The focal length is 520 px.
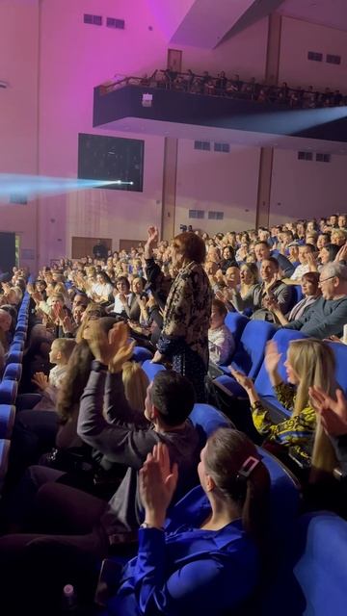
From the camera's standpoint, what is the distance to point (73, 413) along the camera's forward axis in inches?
53.6

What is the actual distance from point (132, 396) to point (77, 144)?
9.39 m

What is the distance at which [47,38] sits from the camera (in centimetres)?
966

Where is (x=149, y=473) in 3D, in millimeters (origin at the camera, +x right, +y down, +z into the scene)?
(-36, 251, 784)

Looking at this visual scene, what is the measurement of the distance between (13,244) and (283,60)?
6587 millimetres

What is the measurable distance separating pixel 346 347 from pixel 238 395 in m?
0.35

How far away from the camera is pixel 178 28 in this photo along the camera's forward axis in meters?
9.22

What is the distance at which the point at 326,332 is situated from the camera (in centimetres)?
200

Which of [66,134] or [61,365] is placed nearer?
[61,365]

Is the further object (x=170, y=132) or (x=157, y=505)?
(x=170, y=132)

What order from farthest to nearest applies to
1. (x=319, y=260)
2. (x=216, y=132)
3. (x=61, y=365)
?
(x=216, y=132) > (x=319, y=260) > (x=61, y=365)

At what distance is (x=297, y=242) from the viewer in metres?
4.80

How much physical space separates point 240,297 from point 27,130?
8098 millimetres

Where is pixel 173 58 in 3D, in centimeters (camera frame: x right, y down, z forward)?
(-1, -484, 998)

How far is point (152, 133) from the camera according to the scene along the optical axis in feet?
32.0

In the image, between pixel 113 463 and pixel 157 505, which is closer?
pixel 157 505

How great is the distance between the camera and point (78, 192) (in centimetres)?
1011

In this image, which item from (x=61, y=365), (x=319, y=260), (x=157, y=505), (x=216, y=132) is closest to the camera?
(x=157, y=505)

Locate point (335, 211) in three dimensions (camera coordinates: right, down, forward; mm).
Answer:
(3559, -2123, 11289)

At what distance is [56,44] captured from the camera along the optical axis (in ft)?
31.7

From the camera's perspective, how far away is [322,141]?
9414 millimetres

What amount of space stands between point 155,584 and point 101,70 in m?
10.4

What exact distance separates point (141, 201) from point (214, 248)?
646 cm
